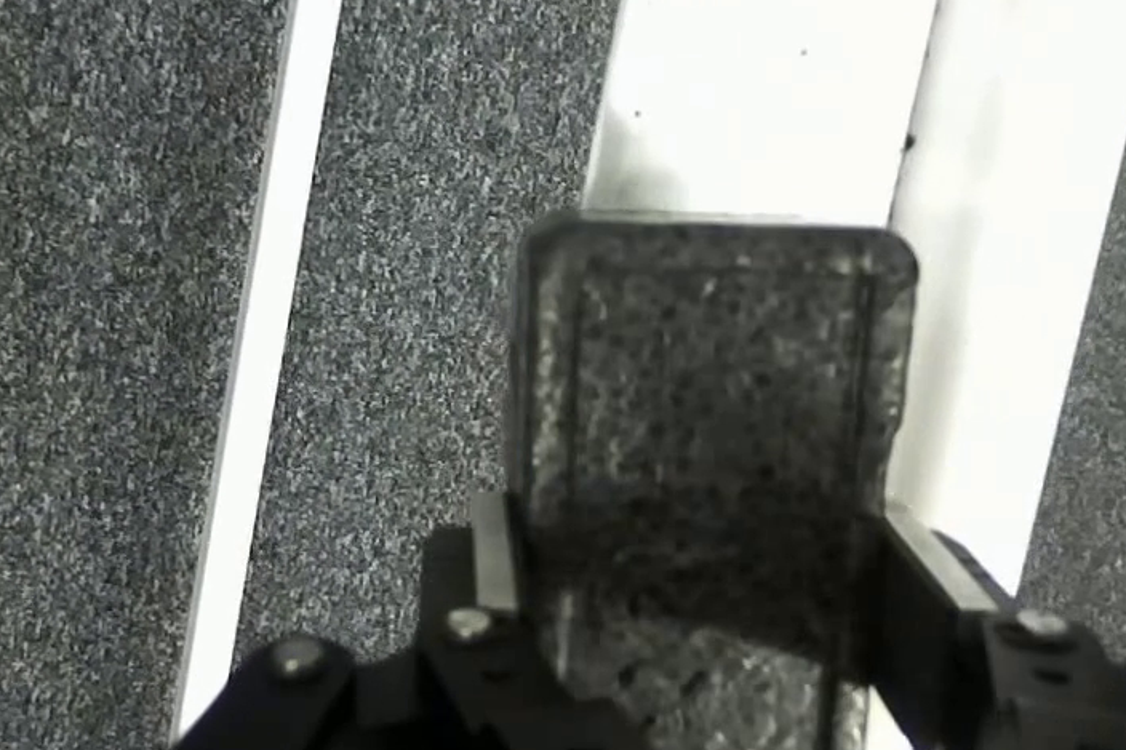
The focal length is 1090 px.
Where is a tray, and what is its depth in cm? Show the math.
Pixel: (720, 408)
Edge pixels: (509, 485), (865, 521)
Span in the image = √((865 − 509)² + (521 − 485)²) = 358 px
Real span ≈ 5.1 cm
Distance = focal length × real span ÷ span in the image = 1090 × 5.1 ÷ 358 = 15.5 cm
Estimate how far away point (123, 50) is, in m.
0.87
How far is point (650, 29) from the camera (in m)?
0.18
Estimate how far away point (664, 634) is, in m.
0.16
